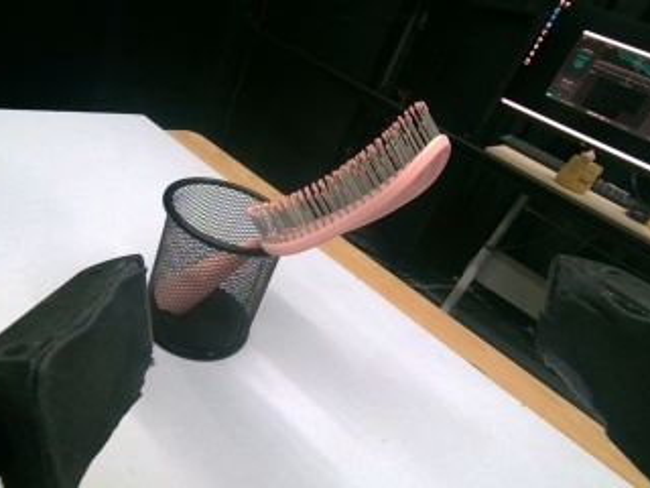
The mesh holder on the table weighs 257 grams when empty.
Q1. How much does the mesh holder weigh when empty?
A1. The mesh holder weighs 257 grams when empty.

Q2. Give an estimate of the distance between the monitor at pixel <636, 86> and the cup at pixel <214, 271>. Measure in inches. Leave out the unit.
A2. 60.8

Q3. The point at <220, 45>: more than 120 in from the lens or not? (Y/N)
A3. N

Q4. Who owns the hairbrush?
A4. The photo doesn't show who owns the hairbrush, so I can't tell.

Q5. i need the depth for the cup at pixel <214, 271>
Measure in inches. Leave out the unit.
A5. 10.5

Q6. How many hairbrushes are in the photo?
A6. There is one hairbrush in the photo.

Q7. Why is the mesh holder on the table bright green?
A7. The mesh holder isn't bright green; it is black.

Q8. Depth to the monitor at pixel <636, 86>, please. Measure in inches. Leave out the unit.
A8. 52.8

